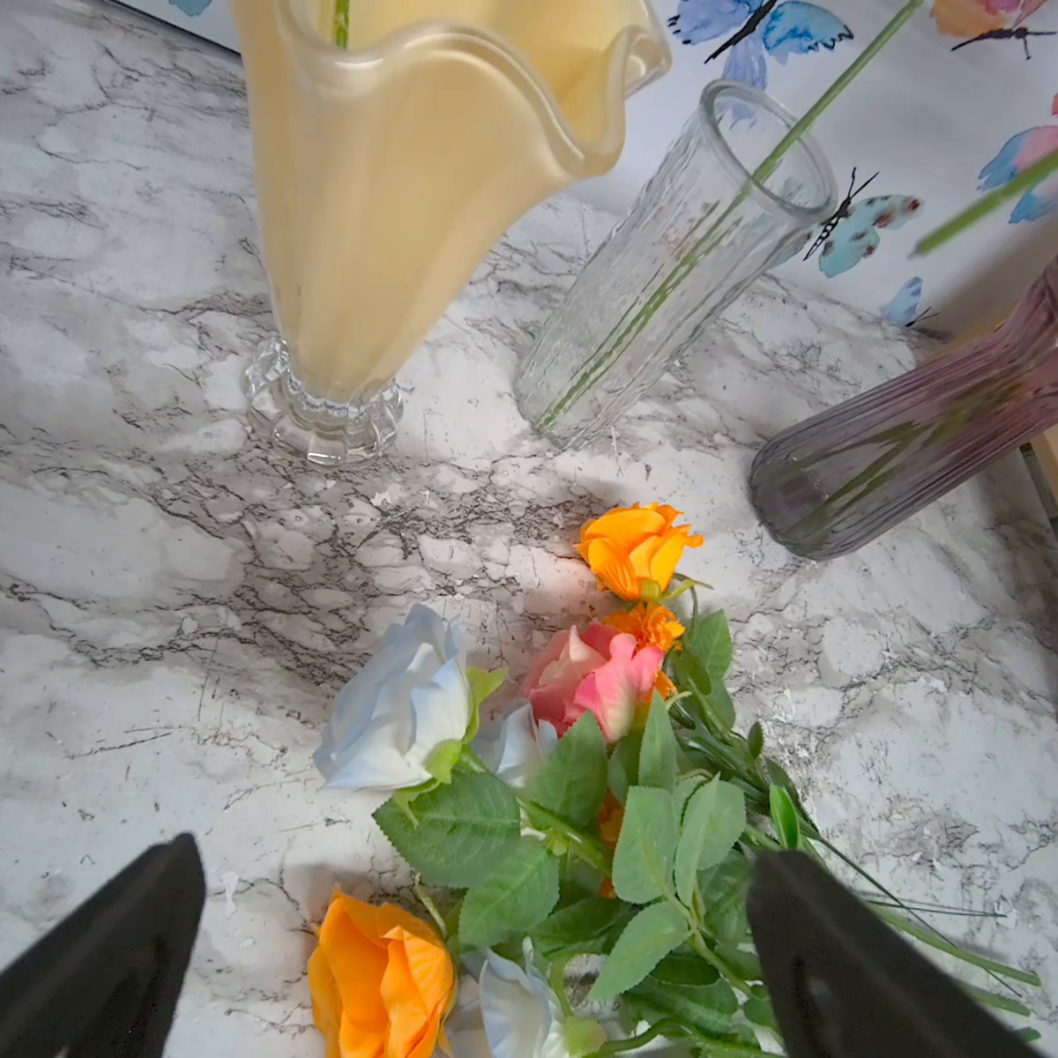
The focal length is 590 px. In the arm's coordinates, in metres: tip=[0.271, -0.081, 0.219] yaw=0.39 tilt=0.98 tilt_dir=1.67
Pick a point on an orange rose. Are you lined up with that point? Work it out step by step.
Orange rose: pixel (380, 967)
Where the gripper would land if lowered straight down: (293, 858)
Offset right in the picture ≈ 0.032 m
Offset up in the picture ≈ -0.035 m
Picture right, in the arm's axes = (cos(yaw), sin(yaw)) = (cos(0.39), sin(0.39)) = (0.925, 0.380)
Picture up, in the arm's axes = (-sin(yaw), cos(yaw)) = (-0.380, 0.925)
Move = offset right * picture right + offset up * picture up = 0.032 * (0.925, 0.380) + (-0.035) * (-0.380, 0.925) = (0.043, -0.020) m
New position = tip + move = (0.271, -0.081) + (0.043, -0.020) = (0.314, -0.101) m
Distance to move = sqrt(0.043^2 + (-0.020)^2) = 0.047 m
Lined up (within 0.02 m)? 0.047 >= 0.02, so no
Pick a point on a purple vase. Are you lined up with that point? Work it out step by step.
Purple vase: pixel (880, 453)
Where the gripper would land if lowered straight down: (293, 858)
Offset right in the picture ≈ 0.327 m
Offset up in the picture ≈ 0.217 m
Picture right, in the arm's axes = (cos(yaw), sin(yaw)) = (cos(0.39), sin(0.39)) = (0.925, 0.380)
Picture up, in the arm's axes = (-sin(yaw), cos(yaw)) = (-0.380, 0.925)
Move = offset right * picture right + offset up * picture up = 0.327 * (0.925, 0.380) + 0.217 * (-0.380, 0.925) = (0.220, 0.325) m
New position = tip + move = (0.271, -0.081) + (0.220, 0.325) = (0.491, 0.244) m
Distance to move = sqrt(0.220^2 + 0.325^2) = 0.392 m
Lined up (within 0.02 m)? 0.392 >= 0.02, so no
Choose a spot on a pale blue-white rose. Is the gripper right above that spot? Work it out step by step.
Pale blue-white rose: pixel (404, 707)
Where the gripper would land if lowered straight down: (293, 858)
Offset right in the picture ≈ 0.018 m
Offset up in the picture ≈ 0.044 m
Picture right, in the arm's axes = (cos(yaw), sin(yaw)) = (cos(0.39), sin(0.39)) = (0.925, 0.380)
Picture up, in the arm's axes = (-sin(yaw), cos(yaw)) = (-0.380, 0.925)
Move = offset right * picture right + offset up * picture up = 0.018 * (0.925, 0.380) + 0.044 * (-0.380, 0.925) = (0.000, 0.048) m
New position = tip + move = (0.271, -0.081) + (0.000, 0.048) = (0.271, -0.033) m
Distance to move = sqrt(0.000^2 + 0.048^2) = 0.048 m
Lined up (within 0.02 m)? 0.048 >= 0.02, so no
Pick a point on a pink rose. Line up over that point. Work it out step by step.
Pink rose: pixel (592, 674)
Where the gripper would land if lowered straight down: (293, 858)
Offset right in the picture ≈ 0.117 m
Offset up in the picture ≈ 0.072 m
Picture right, in the arm's axes = (cos(yaw), sin(yaw)) = (cos(0.39), sin(0.39)) = (0.925, 0.380)
Picture up, in the arm's axes = (-sin(yaw), cos(yaw)) = (-0.380, 0.925)
Move = offset right * picture right + offset up * picture up = 0.117 * (0.925, 0.380) + 0.072 * (-0.380, 0.925) = (0.081, 0.111) m
New position = tip + move = (0.271, -0.081) + (0.081, 0.111) = (0.352, 0.030) m
Distance to move = sqrt(0.081^2 + 0.111^2) = 0.137 m
Lined up already (within 0.02 m)? 0.137 >= 0.02, so no
